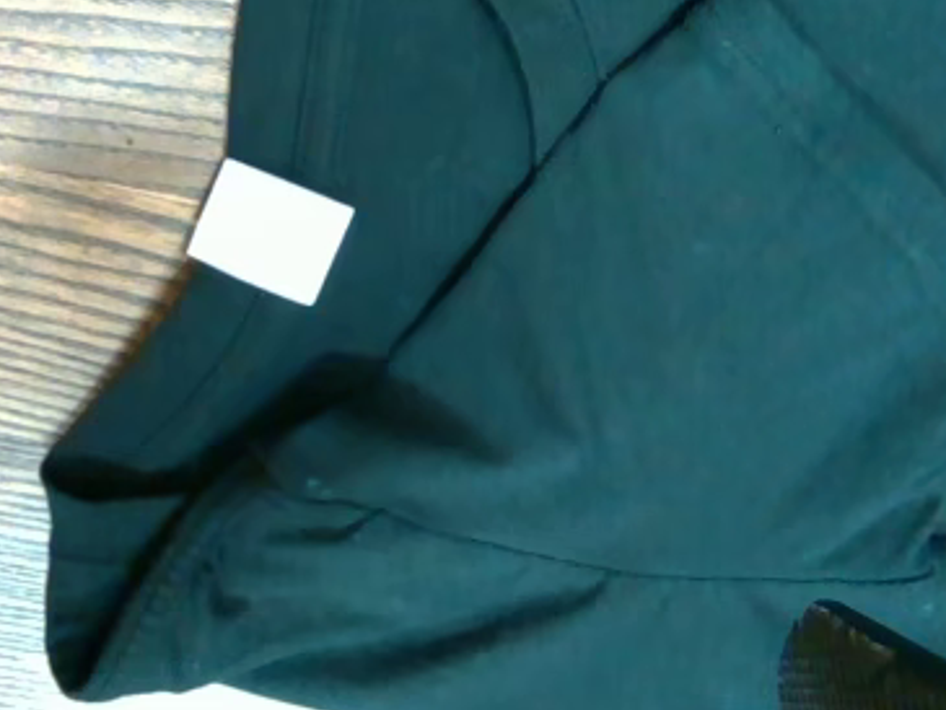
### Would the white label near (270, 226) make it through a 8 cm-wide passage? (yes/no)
Yes.

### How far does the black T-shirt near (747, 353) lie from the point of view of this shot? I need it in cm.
From the lens, the black T-shirt near (747, 353) is about 23.5 cm away.

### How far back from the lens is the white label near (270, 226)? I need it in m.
In this image, the depth of the white label near (270, 226) is roughly 0.212 m.

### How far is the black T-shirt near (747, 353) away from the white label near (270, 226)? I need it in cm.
A straight line from the black T-shirt near (747, 353) to the white label near (270, 226) would be 13.6 cm long.

